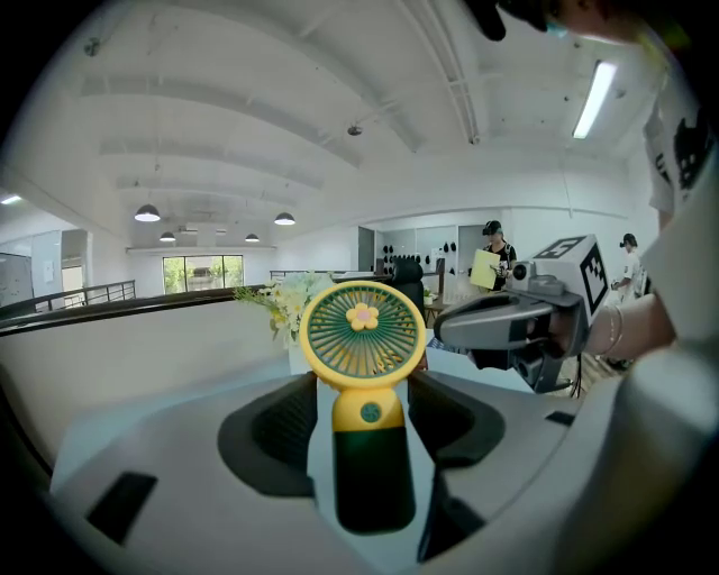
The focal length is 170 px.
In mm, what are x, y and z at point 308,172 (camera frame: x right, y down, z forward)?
(-1277, -2929, 3664)

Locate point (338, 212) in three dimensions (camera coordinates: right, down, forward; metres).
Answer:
(-0.542, -2.006, 4.218)

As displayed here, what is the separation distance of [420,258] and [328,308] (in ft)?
16.959

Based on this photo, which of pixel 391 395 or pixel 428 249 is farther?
pixel 428 249

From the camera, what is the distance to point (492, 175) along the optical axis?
2086mm

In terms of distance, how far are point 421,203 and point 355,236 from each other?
2.145 meters

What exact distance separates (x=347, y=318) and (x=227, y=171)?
4.958 metres

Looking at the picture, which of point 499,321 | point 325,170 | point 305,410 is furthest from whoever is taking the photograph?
point 325,170

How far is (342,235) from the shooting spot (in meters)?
4.766

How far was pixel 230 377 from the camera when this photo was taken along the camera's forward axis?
0.411 m

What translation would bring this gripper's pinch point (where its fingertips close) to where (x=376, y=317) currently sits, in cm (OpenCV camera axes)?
(0.4, -3.3, 0.7)

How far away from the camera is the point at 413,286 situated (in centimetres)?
122.1

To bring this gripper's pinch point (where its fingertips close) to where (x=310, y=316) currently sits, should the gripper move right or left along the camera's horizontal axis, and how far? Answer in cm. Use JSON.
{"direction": "left", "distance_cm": 4.2}

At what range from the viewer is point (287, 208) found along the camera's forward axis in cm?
502.8

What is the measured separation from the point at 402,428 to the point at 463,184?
3541 millimetres

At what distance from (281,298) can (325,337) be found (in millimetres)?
214

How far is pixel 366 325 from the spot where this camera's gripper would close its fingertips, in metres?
0.029

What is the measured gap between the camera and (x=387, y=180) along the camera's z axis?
3304 mm

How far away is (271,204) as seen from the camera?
466.5cm

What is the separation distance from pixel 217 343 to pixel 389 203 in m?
3.721

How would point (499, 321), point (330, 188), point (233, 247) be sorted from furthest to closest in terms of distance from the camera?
point (233, 247), point (330, 188), point (499, 321)

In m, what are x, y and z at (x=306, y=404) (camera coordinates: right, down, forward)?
(-0.032, 0.071, 0.089)

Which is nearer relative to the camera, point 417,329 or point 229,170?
point 417,329

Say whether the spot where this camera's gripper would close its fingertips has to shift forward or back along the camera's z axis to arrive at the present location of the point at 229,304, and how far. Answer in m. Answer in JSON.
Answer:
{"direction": "forward", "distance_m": 0.333}

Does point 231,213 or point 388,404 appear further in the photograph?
point 231,213

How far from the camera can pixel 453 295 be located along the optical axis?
1535mm

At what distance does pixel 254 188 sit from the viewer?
3.791 m
